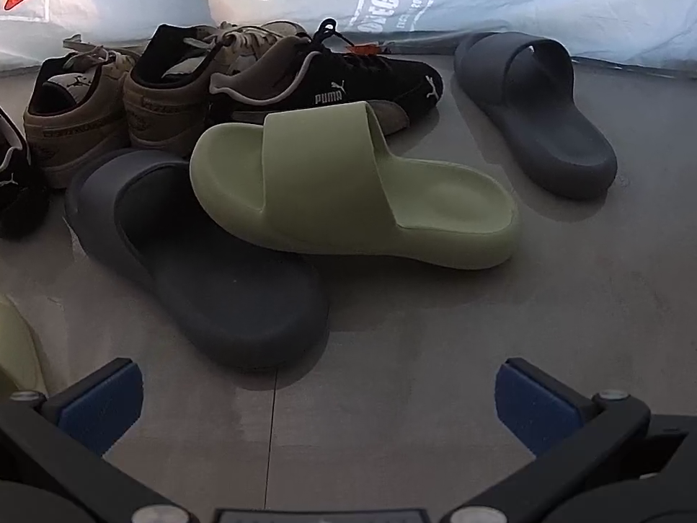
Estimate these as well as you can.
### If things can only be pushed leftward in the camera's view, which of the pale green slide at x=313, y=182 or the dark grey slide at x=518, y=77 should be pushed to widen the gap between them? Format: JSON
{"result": "the pale green slide"}

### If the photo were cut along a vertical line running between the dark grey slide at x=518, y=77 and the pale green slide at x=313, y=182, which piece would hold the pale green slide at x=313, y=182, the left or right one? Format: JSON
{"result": "left"}

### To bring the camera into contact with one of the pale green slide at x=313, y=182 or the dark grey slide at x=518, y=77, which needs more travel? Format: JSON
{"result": "the dark grey slide"}

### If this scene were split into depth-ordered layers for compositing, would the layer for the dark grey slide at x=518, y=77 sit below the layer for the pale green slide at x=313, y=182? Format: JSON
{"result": "yes"}

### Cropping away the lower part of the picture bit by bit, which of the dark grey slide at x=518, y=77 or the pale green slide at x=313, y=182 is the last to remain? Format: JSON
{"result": "the dark grey slide"}

